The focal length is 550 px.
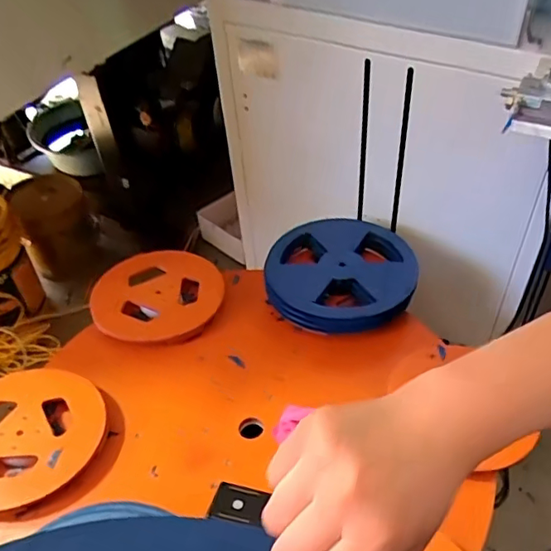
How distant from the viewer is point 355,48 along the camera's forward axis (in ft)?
3.47

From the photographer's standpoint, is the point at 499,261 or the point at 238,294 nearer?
the point at 238,294

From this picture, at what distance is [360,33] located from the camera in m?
1.01

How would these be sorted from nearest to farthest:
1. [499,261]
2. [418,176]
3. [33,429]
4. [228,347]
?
[33,429], [228,347], [418,176], [499,261]

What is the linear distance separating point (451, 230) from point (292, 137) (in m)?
0.55

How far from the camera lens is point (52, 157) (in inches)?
76.98

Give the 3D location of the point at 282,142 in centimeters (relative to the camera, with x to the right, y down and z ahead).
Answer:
(2.0, -30.9, 135.5)

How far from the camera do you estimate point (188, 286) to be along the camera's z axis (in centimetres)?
119.5

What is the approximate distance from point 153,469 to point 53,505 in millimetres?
158

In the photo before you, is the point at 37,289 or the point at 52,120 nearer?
the point at 37,289

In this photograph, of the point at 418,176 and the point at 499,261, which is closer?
the point at 418,176

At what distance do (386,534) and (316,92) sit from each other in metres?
1.09

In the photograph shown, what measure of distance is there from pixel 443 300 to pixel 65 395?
2.844 feet

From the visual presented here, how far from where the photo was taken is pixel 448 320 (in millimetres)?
1365

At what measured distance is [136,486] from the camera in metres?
0.89

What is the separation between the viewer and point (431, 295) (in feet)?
4.39

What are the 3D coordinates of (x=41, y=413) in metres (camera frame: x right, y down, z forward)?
(-0.401, 0.241, 0.979)

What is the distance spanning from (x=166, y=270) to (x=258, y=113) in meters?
0.41

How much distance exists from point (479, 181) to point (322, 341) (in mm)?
615

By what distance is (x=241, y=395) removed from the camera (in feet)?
3.33

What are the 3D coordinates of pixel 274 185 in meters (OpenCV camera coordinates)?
(0.002, -0.226, 1.448)

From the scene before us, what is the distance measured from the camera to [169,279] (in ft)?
3.95

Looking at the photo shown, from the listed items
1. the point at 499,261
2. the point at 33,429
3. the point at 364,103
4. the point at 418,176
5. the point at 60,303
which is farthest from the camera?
the point at 60,303
